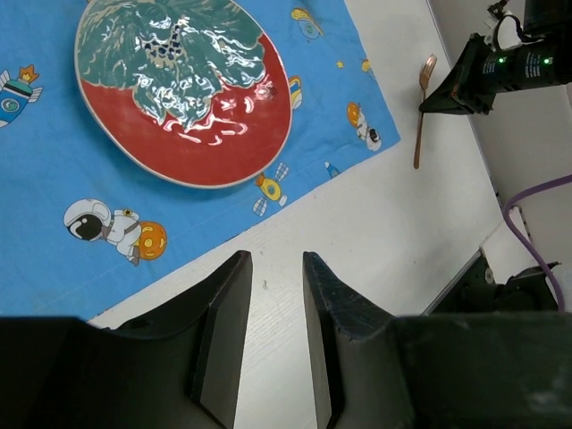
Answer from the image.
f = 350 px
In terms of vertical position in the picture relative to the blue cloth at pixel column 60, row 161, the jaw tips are further down.
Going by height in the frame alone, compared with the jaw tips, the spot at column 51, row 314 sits lower.
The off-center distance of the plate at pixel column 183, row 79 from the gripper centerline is 9.8 centimeters to the left.
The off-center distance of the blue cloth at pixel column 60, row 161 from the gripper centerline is 18.4 centimeters to the left.
